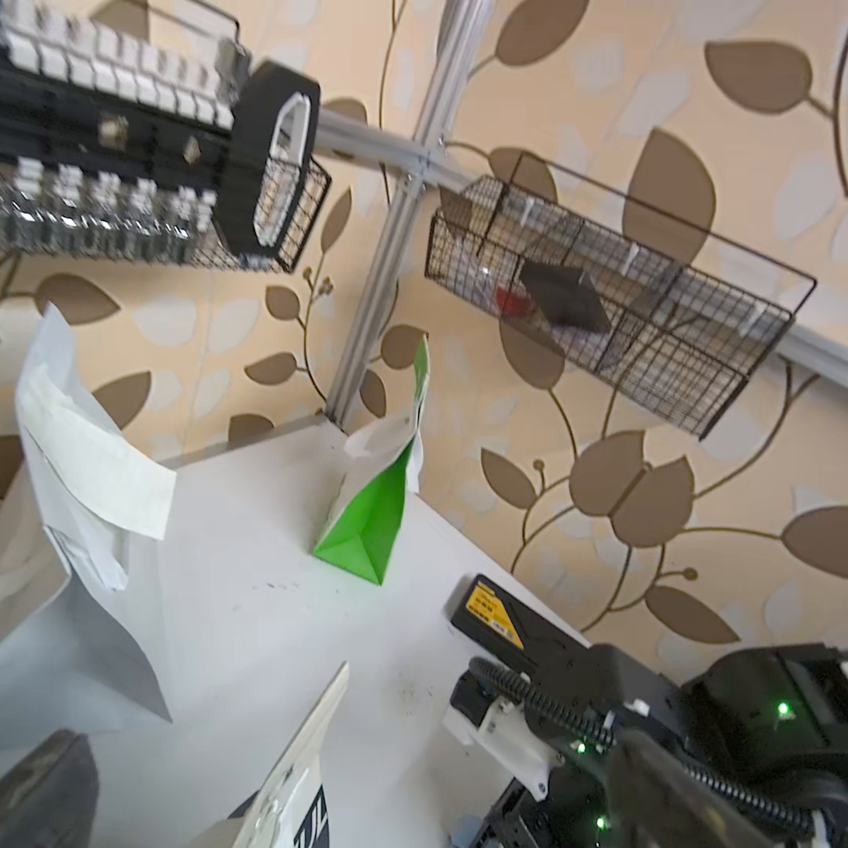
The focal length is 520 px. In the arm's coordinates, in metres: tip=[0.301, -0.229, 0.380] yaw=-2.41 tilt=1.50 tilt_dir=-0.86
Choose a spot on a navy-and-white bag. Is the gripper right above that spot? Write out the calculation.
Navy-and-white bag: at (292, 814)
Going straight down, the gripper lands: below the image
Gap right in the image ≈ 0.026 m
Gap up in the image ≈ 0.074 m
Image right, in the arm's axes = (cos(yaw), sin(yaw)) = (cos(-2.41), sin(-2.41)) = (-0.744, -0.668)
Image up, in the arm's axes = (-sin(yaw), cos(yaw)) = (0.668, -0.744)
Move = gap right * image right + gap up * image up = 0.026 * (-0.744, -0.668) + 0.074 * (0.668, -0.744) = (0.030, -0.072) m
Goal = tip + move = (0.301, -0.229) + (0.030, -0.072) = (0.331, -0.301) m
Distance to move = sqrt(0.030^2 + (-0.072)^2) = 0.078 m
Lined up (within 0.02 m)? 0.078 >= 0.02, so no
